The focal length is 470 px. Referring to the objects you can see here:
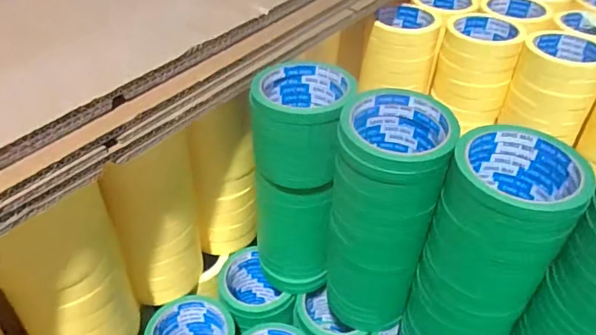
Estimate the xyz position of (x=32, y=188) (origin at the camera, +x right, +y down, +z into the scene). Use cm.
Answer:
(-16.3, 1.3, 28.8)

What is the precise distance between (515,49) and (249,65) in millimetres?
350

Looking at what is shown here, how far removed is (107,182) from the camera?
1.300 feet

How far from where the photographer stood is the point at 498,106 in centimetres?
62.2

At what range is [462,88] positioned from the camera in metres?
0.63

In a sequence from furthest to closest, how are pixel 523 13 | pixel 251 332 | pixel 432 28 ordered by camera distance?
pixel 523 13
pixel 432 28
pixel 251 332

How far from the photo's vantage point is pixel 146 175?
42.2 centimetres

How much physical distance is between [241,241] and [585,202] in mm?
385

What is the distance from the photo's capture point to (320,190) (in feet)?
1.46

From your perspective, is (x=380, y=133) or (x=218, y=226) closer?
(x=380, y=133)

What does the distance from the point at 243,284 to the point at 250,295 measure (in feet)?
0.10

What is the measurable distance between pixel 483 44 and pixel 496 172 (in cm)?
26.3

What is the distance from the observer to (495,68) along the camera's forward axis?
1.957 feet

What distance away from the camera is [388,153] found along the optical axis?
0.37m

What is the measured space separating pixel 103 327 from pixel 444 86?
0.50m

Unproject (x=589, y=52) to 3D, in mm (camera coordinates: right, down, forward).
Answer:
(356, -141, 572)

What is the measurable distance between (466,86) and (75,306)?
1.717ft

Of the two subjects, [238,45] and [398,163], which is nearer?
[398,163]

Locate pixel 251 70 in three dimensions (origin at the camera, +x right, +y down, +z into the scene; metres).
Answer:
(-0.042, -0.088, 0.424)

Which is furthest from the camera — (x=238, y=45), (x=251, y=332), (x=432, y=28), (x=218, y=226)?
(x=432, y=28)

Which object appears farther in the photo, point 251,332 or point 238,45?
point 251,332

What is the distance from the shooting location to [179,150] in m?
0.44

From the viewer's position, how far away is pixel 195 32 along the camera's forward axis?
43.6 cm
